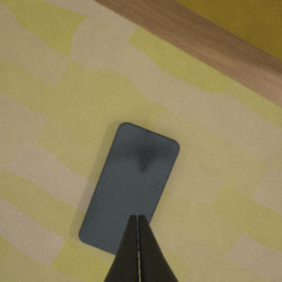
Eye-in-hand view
lens-to-phone at 128,184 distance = 10.5 in
lens-to-surface at 23,224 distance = 11.1 in
lens-to-surface at 248,15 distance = 27.6 in
